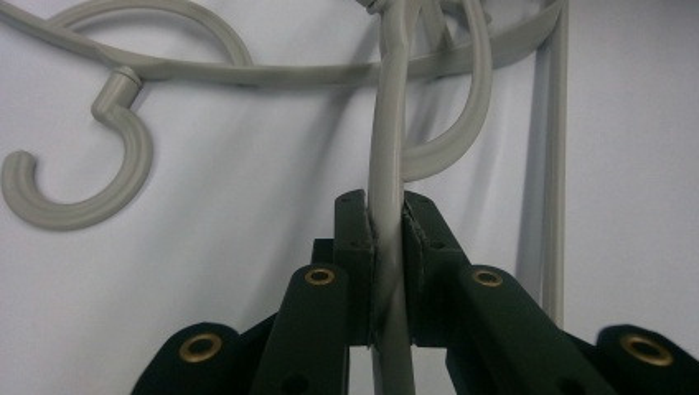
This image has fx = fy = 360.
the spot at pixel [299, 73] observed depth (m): 0.180
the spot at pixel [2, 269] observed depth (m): 0.150
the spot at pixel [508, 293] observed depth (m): 0.067
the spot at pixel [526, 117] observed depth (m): 0.183
